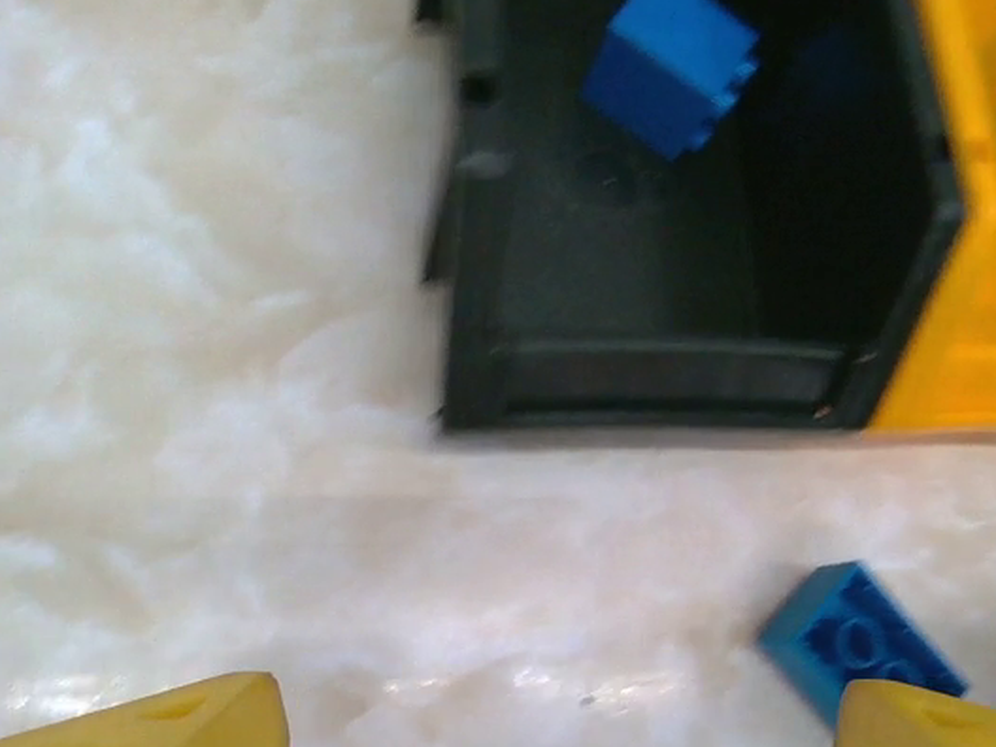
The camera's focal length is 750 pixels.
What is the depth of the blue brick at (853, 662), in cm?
20.7
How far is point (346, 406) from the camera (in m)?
0.201
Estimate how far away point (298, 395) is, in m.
0.198
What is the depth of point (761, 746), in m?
0.209
